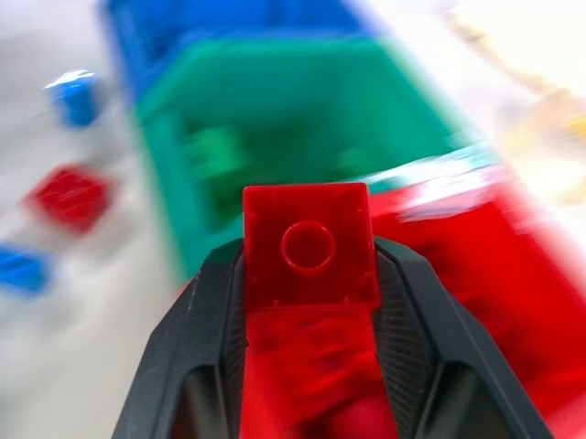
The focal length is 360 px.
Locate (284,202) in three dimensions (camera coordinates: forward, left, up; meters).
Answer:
(0.089, 0.001, 0.004)

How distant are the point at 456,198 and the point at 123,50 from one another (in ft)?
0.834

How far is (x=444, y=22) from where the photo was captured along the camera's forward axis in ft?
1.717

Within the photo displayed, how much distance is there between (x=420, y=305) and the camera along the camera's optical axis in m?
0.066

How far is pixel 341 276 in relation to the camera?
0.276 feet

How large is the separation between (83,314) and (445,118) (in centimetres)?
24.2

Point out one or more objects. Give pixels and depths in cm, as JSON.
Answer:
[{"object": "red block", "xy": [309, 246], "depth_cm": 8.7}]

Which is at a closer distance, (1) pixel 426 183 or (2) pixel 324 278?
(2) pixel 324 278

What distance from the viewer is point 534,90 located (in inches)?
18.40

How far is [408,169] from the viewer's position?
194 mm

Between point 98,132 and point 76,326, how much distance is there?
5.73 inches

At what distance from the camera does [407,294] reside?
70mm

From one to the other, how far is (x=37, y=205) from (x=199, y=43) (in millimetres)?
129

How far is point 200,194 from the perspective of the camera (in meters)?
0.193

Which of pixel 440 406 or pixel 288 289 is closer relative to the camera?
pixel 440 406

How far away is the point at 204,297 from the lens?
0.227 ft

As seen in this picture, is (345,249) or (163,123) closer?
(345,249)

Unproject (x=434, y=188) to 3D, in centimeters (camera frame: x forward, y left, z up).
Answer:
(19.3, -7.8, 1.6)
